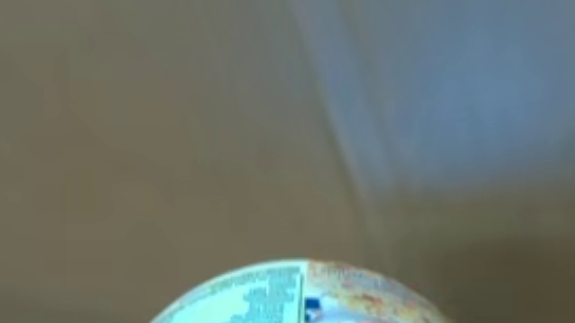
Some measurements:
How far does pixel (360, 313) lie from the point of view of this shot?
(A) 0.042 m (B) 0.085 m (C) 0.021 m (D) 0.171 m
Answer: B
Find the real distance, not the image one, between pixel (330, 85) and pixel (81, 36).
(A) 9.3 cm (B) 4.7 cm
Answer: A
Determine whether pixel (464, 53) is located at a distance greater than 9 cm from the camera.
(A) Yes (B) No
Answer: A
